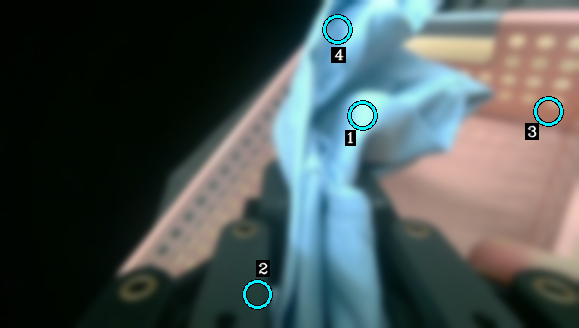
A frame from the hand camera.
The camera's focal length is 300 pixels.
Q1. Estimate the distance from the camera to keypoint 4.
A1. The image puts keypoint 4 at a depth of 4.0 inches.

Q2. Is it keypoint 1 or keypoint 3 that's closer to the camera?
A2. Measured from the camera, the closer of keypoint 1 and keypoint 3 is keypoint 1.

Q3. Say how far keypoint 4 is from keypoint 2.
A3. Going straight from keypoint 4 to keypoint 2 covers 3.5 inches.

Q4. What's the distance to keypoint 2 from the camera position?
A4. From the viewpoint of this photo, keypoint 2 is 2.1 inches away.

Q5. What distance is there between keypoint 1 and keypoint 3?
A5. As the crow flies, keypoint 1 to keypoint 3 is 8.2 inches.

